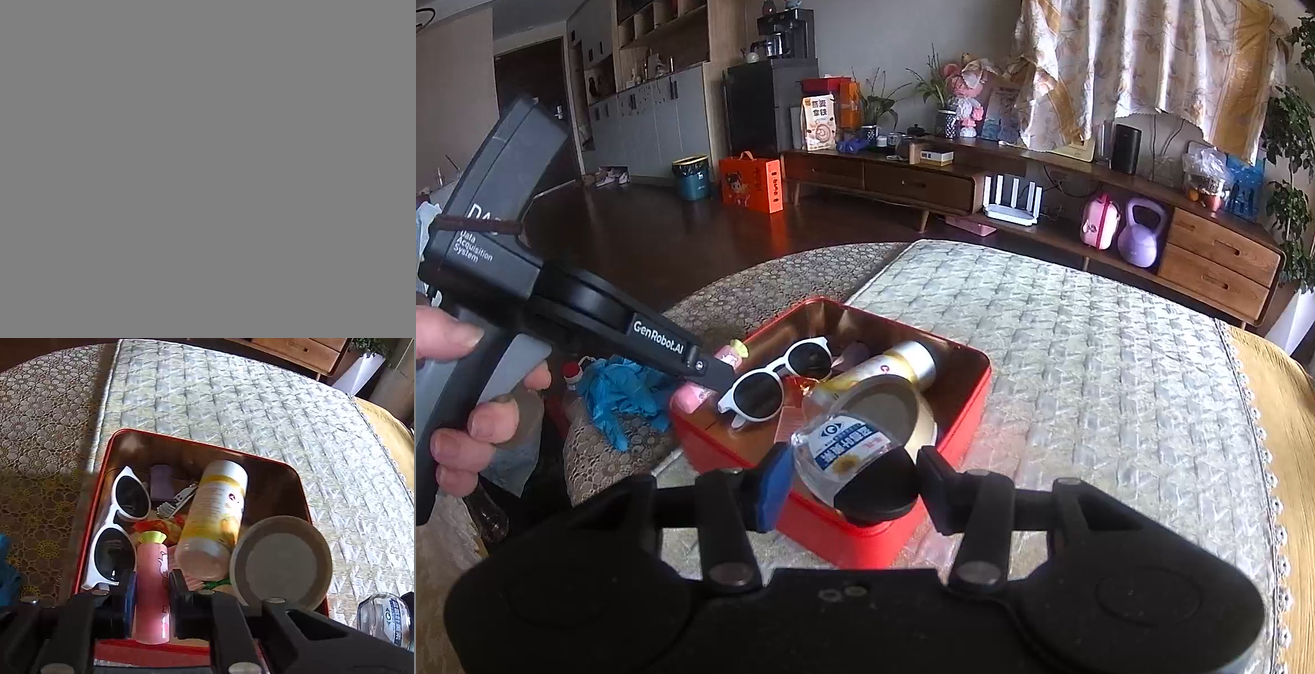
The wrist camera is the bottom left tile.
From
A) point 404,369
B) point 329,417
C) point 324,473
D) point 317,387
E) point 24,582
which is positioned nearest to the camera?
point 24,582

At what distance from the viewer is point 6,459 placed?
28.3cm

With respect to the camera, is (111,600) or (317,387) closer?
(111,600)

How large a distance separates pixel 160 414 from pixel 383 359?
5.877 feet

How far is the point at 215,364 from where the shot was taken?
510 millimetres

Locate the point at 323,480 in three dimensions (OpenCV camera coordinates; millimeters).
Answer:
(160, -34, 418)

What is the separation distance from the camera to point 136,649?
0.171 meters

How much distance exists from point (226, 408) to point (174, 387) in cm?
8.2

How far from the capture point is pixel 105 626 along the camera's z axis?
85 millimetres

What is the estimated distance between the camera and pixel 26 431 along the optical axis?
31.5 cm

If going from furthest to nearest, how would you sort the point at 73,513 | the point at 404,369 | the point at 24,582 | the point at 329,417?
the point at 404,369 → the point at 329,417 → the point at 73,513 → the point at 24,582

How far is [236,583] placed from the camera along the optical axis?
222 mm

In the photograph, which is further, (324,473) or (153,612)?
(324,473)

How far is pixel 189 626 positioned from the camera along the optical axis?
95mm

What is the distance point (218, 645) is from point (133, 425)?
0.331 meters

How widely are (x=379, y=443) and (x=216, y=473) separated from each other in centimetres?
44.8

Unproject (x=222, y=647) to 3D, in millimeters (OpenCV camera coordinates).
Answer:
(5, 33, 71)

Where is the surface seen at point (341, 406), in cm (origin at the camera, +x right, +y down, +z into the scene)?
(28.6, -20.1, 60.3)

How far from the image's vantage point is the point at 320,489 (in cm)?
40.3

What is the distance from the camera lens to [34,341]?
1269 millimetres

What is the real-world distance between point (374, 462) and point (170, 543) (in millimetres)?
426

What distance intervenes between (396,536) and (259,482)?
248 mm

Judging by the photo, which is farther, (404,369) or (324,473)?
(404,369)
